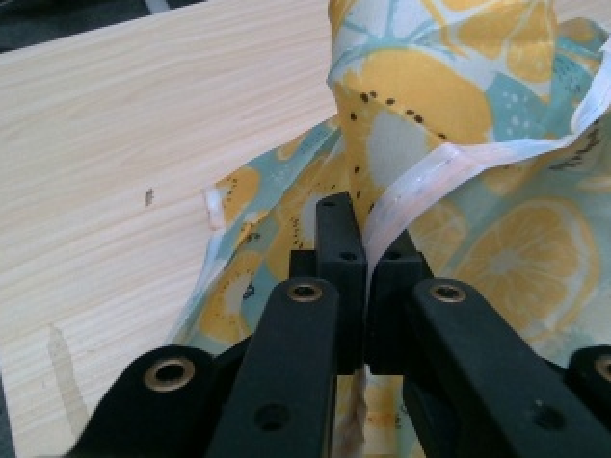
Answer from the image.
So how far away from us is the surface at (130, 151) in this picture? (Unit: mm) 328 millimeters
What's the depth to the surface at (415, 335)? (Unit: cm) 7.9 centimeters
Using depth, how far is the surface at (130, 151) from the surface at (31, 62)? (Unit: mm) 149 millimeters
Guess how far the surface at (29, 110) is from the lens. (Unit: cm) 34.9 centimeters
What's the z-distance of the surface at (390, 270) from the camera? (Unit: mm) 84 millimeters
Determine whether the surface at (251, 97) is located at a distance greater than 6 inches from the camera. yes
